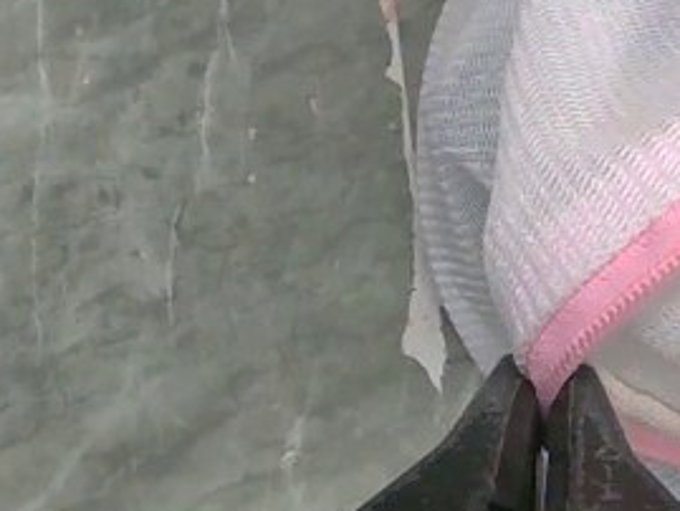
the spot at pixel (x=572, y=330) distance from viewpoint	11.2 centimeters
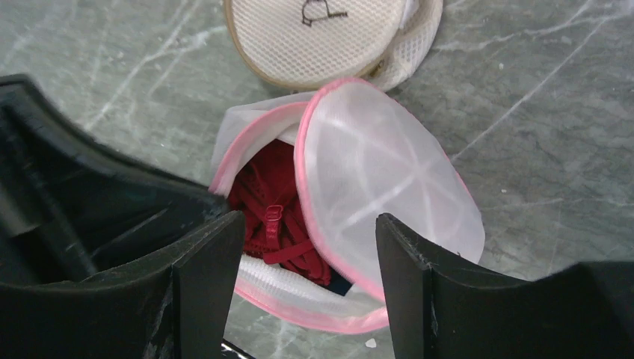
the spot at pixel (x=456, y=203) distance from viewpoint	22.5 centimeters
